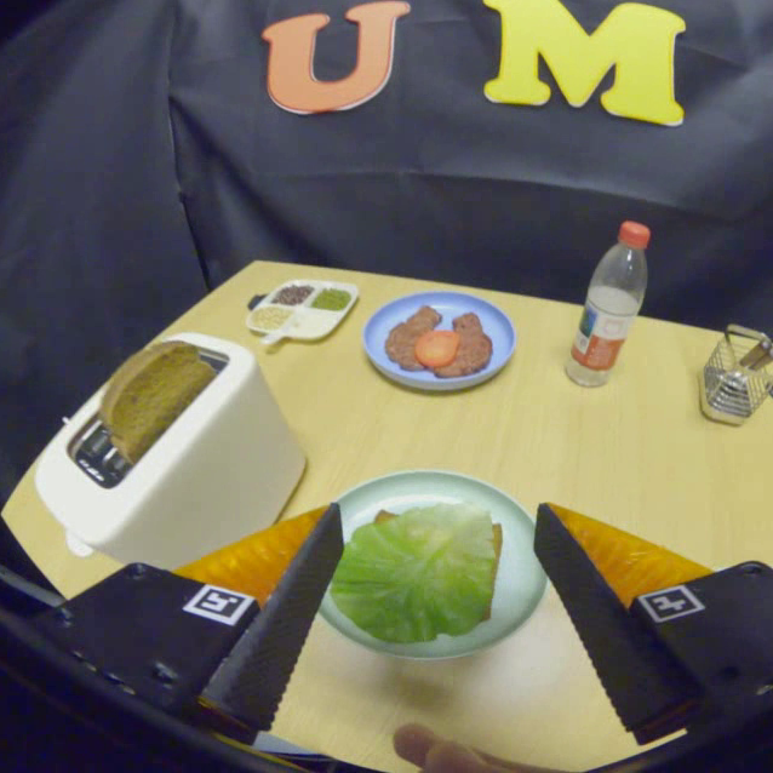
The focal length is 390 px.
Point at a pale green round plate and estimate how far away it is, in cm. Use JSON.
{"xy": [410, 490], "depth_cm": 33.6}
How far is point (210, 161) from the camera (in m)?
0.673
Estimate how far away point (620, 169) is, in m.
0.571
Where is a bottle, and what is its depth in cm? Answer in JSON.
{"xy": [619, 284], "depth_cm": 37.8}
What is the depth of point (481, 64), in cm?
50.5
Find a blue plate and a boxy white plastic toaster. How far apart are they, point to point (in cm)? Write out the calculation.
Blue plate: pixel (452, 304), depth ≈ 59.3 cm
Boxy white plastic toaster: pixel (167, 508), depth ≈ 17.7 cm
Gap across the image ≈ 26.5 cm
Depth gap = 59.3 − 17.7 = 41.6 cm
Straight-line distance = √(gap across the image² + depth gap²) = √(26.5² + 41.6²) = 49.3 cm
